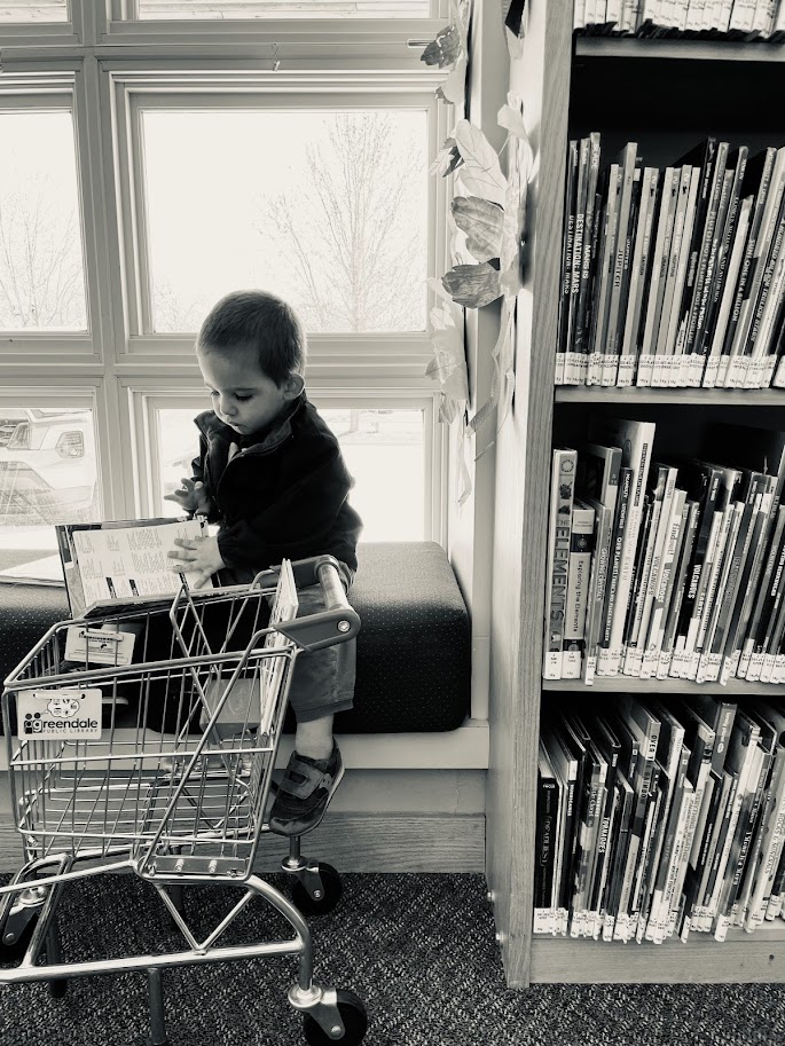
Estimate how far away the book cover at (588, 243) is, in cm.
117.3
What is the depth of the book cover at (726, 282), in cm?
118.2
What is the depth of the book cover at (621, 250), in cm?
118.0
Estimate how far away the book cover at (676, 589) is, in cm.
127.2
